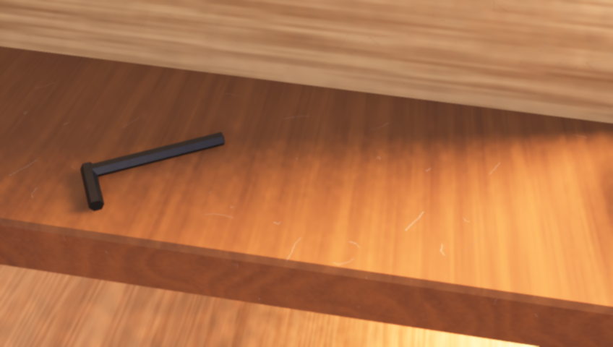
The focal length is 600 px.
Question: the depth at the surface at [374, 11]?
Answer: About 9.9in

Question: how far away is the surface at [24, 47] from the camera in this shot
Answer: About 11.7in

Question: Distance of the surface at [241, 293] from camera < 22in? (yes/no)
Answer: Yes

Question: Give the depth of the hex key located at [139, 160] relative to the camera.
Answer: About 9.4in

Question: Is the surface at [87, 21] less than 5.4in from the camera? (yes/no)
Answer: No

